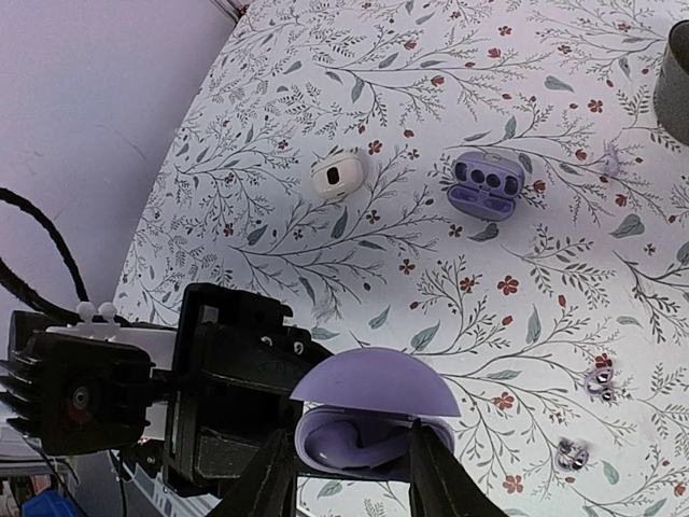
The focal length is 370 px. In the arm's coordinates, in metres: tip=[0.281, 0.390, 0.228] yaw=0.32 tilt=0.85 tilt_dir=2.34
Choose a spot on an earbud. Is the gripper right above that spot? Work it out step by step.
Earbud: pixel (334, 446)
Going straight down, the gripper lands at: (364, 438)
Error right in the picture ≈ -0.007 m
Error up in the picture ≈ -0.002 m
Picture right, in the arm's axes = (cos(yaw), sin(yaw)) = (cos(0.32), sin(0.32)) = (0.949, 0.315)
Picture up, in the arm's axes = (-sin(yaw), cos(yaw)) = (-0.315, 0.949)
Move = error right * picture right + error up * picture up = -0.007 * (0.949, 0.315) + (-0.002) * (-0.315, 0.949) = (-0.006, -0.004) m
Goal = tip + move = (0.281, 0.390) + (-0.006, -0.004) = (0.275, 0.386) m
Distance to move = sqrt((-0.006)^2 + (-0.004)^2) = 0.007 m
Lined up (within 0.02 m)? 0.007 < 0.02, so yes
